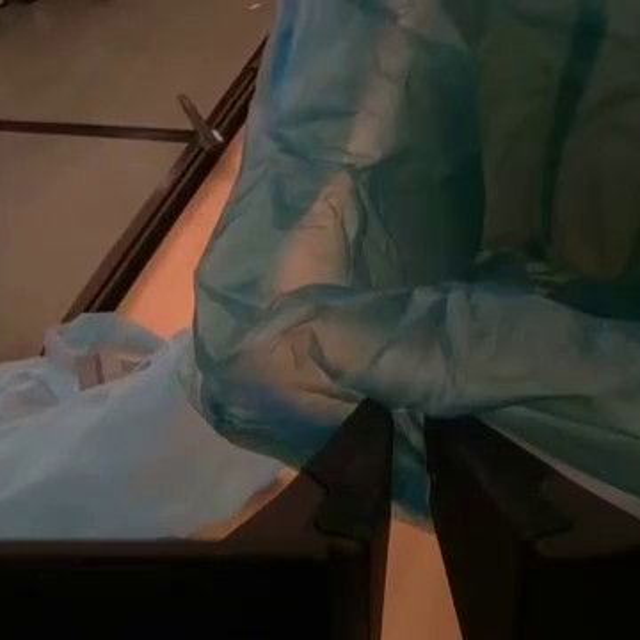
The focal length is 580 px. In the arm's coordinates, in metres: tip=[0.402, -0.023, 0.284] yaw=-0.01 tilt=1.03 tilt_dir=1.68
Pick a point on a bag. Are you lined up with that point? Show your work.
Bag: pixel (29, 456)
Where the gripper would land, going straight down: (412, 425)
Error right in the picture ~ -0.198 m
Error up in the picture ~ 0.068 m, ignoring height (the point only appears below the landing spot because of the viewpoint)
Picture right, in the arm's axes = (cos(yaw), sin(yaw)) = (cos(-0.01), sin(-0.01)) = (1.000, -0.010)
Picture up, in the arm's axes = (-sin(yaw), cos(yaw)) = (0.010, 1.000)
Move = error right * picture right + error up * picture up = -0.198 * (1.000, -0.010) + 0.068 * (0.010, 1.000) = (-0.197, 0.070) m
Goal = tip + move = (0.402, -0.023) + (-0.197, 0.070) = (0.205, 0.047) m
Distance to move = sqrt((-0.197)**2 + 0.070**2) = 0.209 m
Lined up (within 0.02 m)? 0.209 >= 0.02, so no
